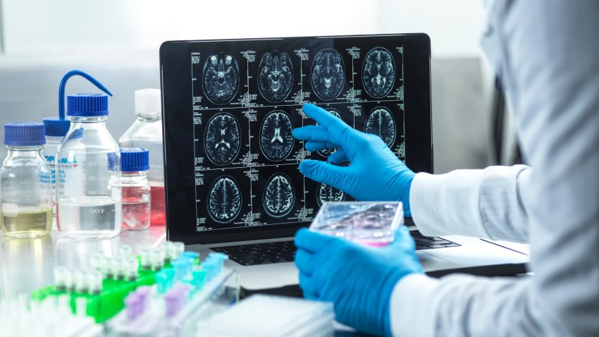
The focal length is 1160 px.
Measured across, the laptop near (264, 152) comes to 1.1 ft.
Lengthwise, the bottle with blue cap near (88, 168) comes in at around 0.7 ft.
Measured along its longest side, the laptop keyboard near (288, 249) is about 0.9 ft.
